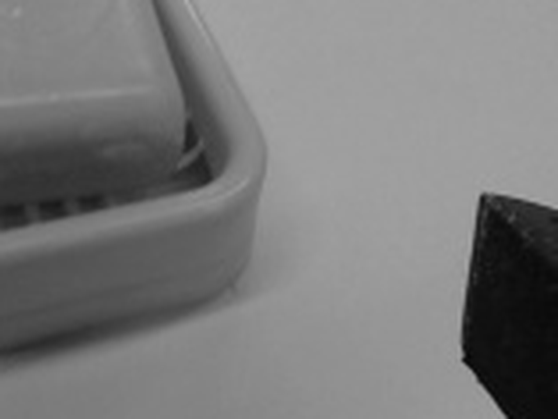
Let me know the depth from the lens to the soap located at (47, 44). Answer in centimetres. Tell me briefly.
About 15.7 centimeters.
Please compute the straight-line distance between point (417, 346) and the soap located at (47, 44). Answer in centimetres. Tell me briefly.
Somewhere around 10.5 centimeters.
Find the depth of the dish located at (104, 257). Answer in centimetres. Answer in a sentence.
I'd estimate 15.0 centimeters.
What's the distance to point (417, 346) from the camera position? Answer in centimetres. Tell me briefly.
Roughly 18.1 centimeters from the viewpoint.
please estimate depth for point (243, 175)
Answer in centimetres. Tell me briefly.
16.1 centimeters.
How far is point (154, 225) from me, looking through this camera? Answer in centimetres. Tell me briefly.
Depth: 15.1 centimeters.
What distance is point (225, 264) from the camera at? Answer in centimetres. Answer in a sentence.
It's 17.1 centimeters away.
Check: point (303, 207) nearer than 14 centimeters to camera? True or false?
False
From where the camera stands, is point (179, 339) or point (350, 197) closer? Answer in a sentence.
Point (179, 339) is in front.
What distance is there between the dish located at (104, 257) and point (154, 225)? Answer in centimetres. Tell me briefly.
About 1.2 centimeters apart.
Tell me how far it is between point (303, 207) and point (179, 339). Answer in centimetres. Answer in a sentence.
I'd say 5.0 centimeters.
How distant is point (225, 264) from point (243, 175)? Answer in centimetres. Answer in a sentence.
My estimate is 2.2 centimeters.
